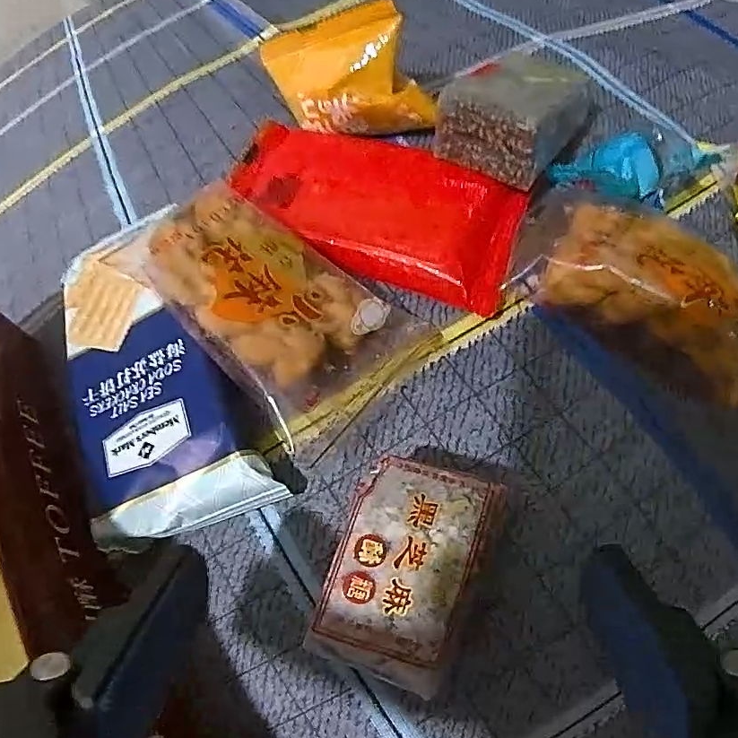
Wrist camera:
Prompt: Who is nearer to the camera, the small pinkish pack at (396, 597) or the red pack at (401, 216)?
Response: small pinkish pack

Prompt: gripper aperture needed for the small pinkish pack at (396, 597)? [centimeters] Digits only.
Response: 3.1

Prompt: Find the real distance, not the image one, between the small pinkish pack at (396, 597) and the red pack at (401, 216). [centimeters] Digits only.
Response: 11.2

